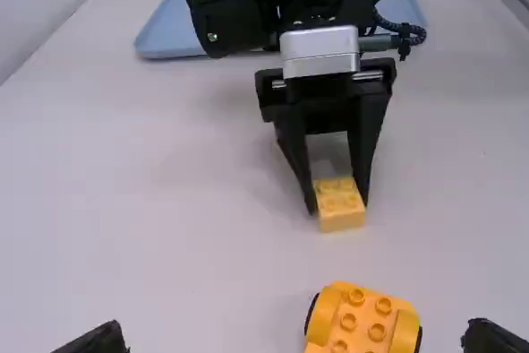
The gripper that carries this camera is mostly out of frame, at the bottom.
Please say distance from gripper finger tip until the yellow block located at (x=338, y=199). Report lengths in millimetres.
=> 171
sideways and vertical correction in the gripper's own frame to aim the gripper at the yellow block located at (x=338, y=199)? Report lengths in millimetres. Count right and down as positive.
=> [32, 32]
